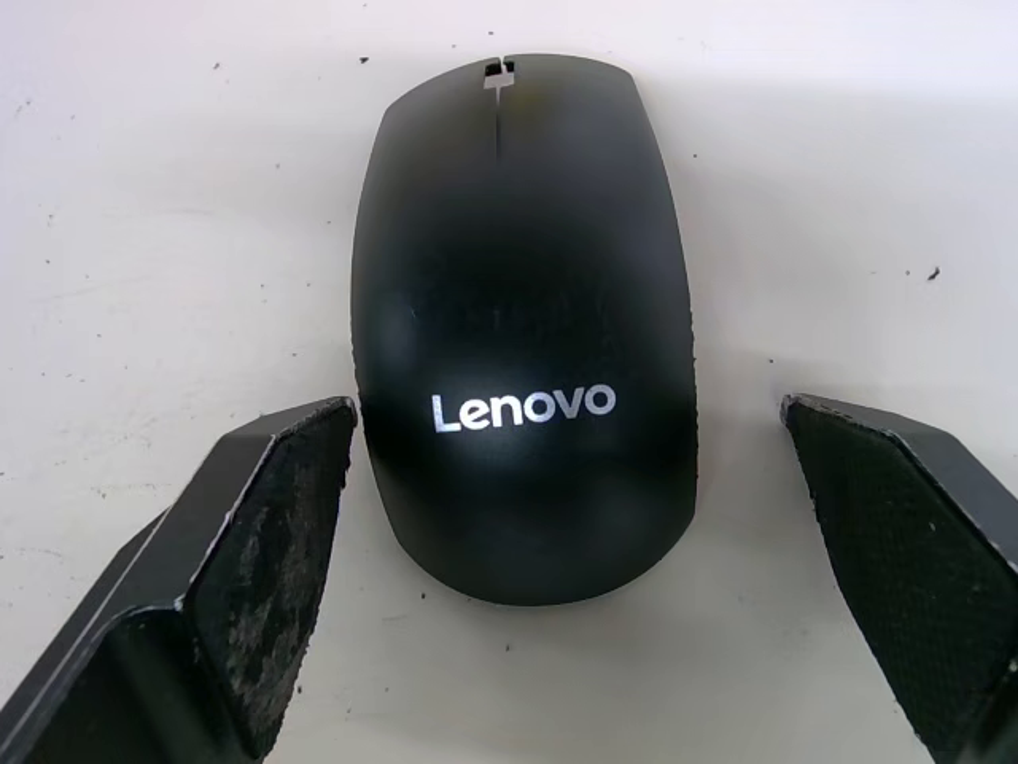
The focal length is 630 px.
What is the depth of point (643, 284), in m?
0.095
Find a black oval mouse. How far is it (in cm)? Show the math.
Position in the image: (520, 322)
Edge pixels: (353, 345), (689, 317)
Span in pixels = sqrt((689 - 353)^2 + (345 - 317)^2) = 337 px
Real span ≈ 5.3 cm
Depth = focal length * real span / span in pixels = 630 * 5.3 / 337 = 9.9 cm
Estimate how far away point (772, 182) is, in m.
0.114
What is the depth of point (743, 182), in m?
0.115
